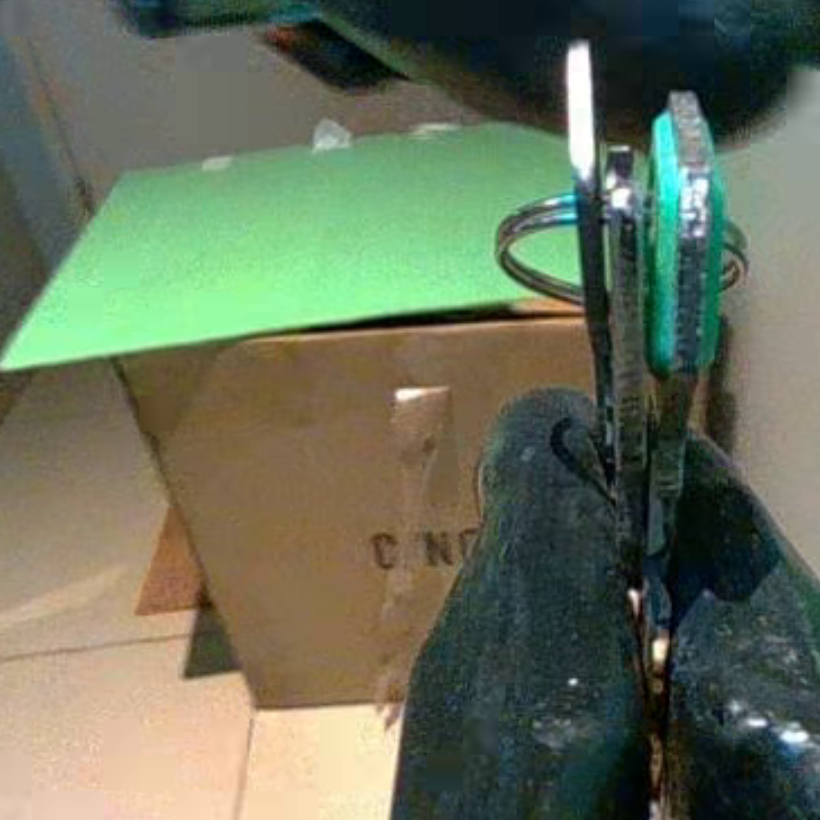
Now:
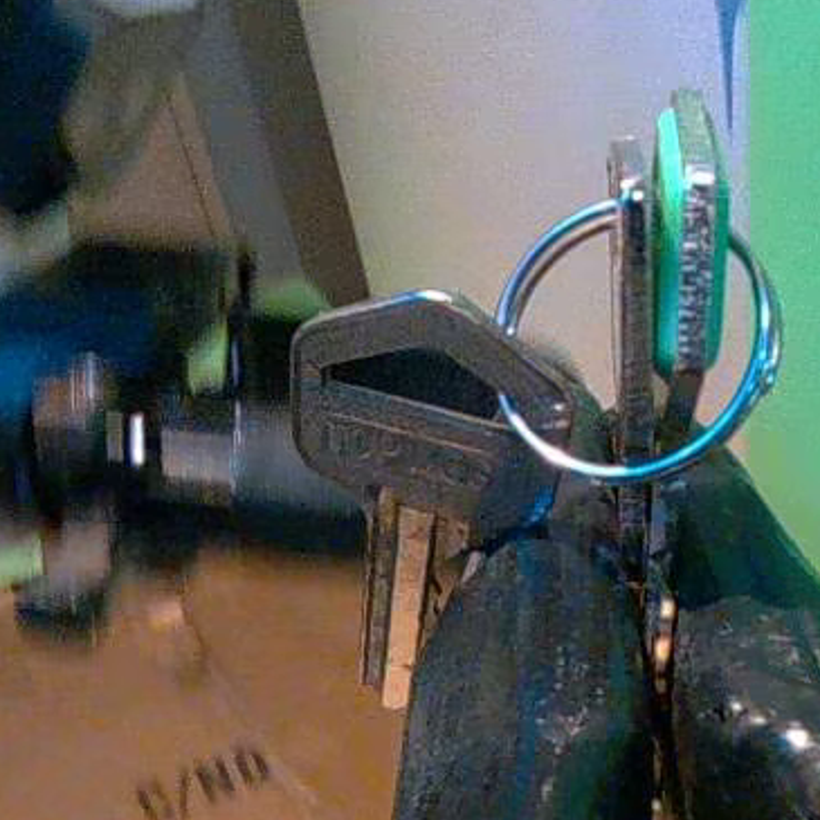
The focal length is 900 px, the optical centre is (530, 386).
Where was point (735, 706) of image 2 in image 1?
on the gripper
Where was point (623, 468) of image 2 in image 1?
moved
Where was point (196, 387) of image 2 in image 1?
hidden
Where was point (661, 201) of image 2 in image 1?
on the gripper
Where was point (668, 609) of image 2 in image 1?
on the gripper
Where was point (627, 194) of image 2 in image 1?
on the gripper
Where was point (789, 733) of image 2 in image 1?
on the gripper
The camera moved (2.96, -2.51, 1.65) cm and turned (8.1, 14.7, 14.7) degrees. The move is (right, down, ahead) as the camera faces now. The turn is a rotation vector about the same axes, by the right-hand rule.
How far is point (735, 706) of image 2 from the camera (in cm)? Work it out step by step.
Same point in image 1: it moves with the camera, so can't triangulate
Estimated depth: about 6.2 cm
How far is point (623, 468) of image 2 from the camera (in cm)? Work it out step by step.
Same point in image 1: it moved, so can't triangulate
Estimated depth: about 7.7 cm
